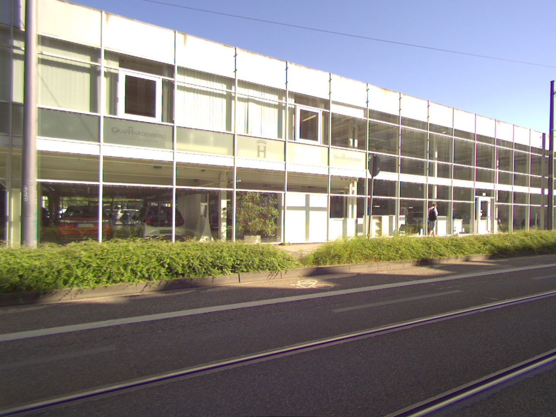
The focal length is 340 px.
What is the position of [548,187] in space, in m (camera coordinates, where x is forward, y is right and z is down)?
(24.13, 19.36, -1.45)

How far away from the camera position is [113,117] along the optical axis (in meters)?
10.6

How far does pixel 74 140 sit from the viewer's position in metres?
10.1

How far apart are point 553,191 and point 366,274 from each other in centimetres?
2599

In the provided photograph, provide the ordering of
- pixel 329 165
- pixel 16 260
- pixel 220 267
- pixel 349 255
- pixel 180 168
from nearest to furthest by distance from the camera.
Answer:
pixel 16 260
pixel 220 267
pixel 349 255
pixel 180 168
pixel 329 165

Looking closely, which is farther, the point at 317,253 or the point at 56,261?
the point at 317,253

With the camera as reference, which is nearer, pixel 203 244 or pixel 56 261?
pixel 56 261

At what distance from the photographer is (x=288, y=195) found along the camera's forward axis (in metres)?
14.4

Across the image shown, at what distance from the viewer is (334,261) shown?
28.3ft

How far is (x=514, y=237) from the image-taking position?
1333 centimetres

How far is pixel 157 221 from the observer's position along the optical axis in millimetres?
13596

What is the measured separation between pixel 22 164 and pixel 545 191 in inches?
1181

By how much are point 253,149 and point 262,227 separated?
3.00 m

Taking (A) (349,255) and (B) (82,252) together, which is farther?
(A) (349,255)

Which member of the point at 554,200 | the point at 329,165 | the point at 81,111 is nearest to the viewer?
the point at 81,111

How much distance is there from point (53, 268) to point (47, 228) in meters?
4.84

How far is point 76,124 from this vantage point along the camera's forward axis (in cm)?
1016

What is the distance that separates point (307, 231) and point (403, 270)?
7034 mm

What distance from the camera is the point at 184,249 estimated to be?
7034 millimetres

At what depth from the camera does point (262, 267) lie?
7602mm

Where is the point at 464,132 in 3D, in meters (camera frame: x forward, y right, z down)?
(21.43, 11.80, -4.58)

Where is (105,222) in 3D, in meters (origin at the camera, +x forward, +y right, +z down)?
(12.91, -6.43, 0.49)

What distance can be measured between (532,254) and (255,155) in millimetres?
10381
